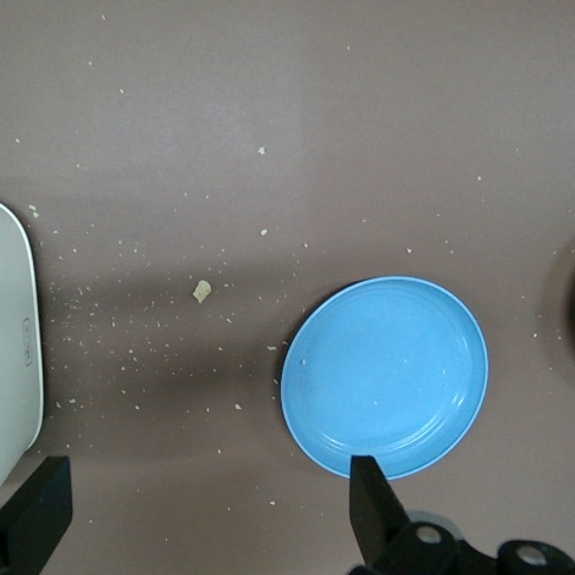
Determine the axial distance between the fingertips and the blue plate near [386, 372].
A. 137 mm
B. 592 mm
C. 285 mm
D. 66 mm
C
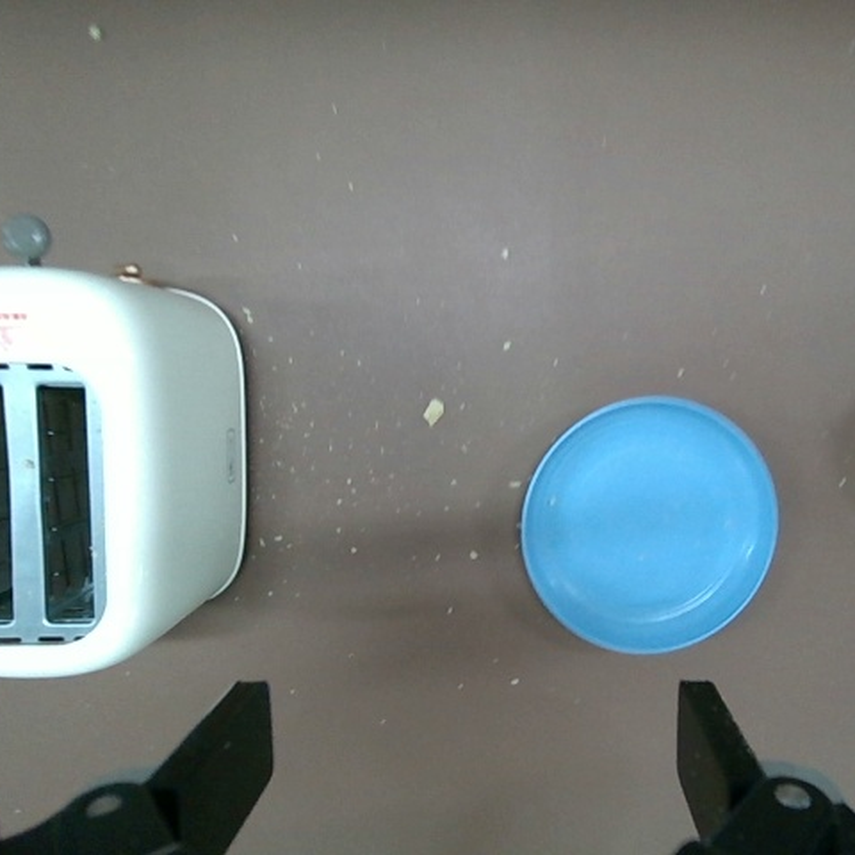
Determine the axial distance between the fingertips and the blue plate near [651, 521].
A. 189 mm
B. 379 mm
B
